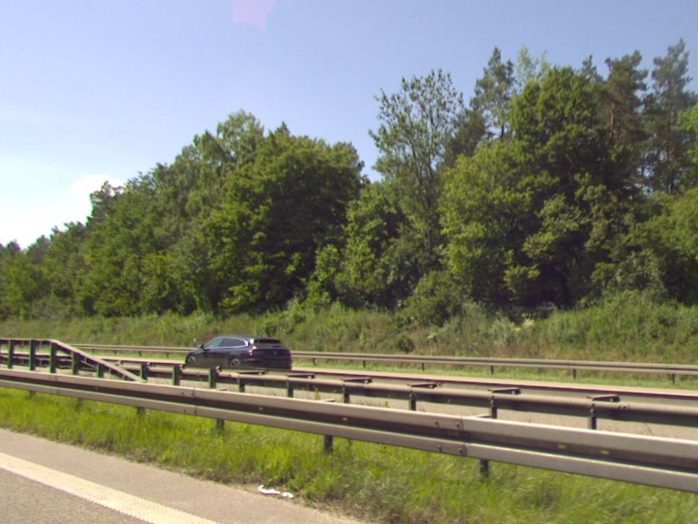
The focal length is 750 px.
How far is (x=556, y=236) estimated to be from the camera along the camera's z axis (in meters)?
34.9

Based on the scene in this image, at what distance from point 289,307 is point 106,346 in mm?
20642

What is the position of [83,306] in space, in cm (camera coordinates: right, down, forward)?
(-2682, 459, 8140)

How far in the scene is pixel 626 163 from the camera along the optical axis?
37.5 metres

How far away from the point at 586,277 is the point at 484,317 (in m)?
6.70

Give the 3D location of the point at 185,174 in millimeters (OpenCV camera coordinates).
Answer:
(-15021, -7840, 73875)

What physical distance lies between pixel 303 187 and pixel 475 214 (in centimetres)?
1824

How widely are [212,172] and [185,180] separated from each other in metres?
7.01

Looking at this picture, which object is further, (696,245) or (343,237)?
(343,237)

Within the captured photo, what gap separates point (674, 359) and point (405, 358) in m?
14.6

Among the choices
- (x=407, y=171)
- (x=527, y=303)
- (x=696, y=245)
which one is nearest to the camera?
(x=696, y=245)

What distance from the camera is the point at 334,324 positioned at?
45737 mm

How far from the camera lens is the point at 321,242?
52.6m

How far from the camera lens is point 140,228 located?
245 ft

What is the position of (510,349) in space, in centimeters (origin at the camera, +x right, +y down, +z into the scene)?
(752, 394, 3404)

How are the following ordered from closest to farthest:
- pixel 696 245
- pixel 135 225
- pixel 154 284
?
pixel 696 245, pixel 154 284, pixel 135 225

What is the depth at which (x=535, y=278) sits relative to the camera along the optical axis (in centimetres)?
3548

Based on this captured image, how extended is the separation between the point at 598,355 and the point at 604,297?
3.74 m

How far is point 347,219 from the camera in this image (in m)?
57.6

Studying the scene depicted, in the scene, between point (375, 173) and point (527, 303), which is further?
point (375, 173)

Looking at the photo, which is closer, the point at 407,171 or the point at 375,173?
the point at 407,171

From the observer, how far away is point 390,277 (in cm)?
4478

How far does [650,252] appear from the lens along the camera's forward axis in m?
33.7
